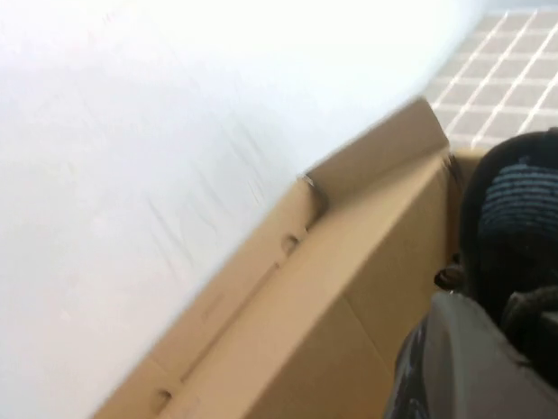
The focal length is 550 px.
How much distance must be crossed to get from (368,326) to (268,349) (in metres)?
0.066

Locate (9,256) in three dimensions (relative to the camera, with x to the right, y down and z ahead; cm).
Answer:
(-19.1, 3.3, 39.0)

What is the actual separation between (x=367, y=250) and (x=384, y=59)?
1.131 ft

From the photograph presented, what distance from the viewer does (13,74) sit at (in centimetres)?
37.3

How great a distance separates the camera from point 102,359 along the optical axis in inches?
17.73

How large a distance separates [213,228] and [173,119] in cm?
10.5

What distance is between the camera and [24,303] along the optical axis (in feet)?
1.320

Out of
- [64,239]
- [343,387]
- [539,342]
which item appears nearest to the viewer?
[539,342]

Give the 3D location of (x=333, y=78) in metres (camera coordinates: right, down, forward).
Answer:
(0.057, -0.137, 0.578)

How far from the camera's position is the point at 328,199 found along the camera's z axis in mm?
527

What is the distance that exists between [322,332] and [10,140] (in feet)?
0.813

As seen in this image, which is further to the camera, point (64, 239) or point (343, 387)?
point (64, 239)

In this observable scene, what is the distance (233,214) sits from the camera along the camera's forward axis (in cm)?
51.4

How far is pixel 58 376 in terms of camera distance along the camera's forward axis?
0.428 m

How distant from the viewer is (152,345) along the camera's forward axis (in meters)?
0.471

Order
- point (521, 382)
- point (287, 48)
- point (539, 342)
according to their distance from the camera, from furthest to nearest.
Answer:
point (287, 48)
point (539, 342)
point (521, 382)

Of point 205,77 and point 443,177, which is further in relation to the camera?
point 205,77

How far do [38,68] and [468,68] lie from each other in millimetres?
516

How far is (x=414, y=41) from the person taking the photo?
2.164 ft

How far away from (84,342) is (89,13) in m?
0.252

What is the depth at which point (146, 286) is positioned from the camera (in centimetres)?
46.5

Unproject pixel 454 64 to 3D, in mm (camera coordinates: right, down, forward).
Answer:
(227, -187, 716)

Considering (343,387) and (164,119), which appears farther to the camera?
(164,119)
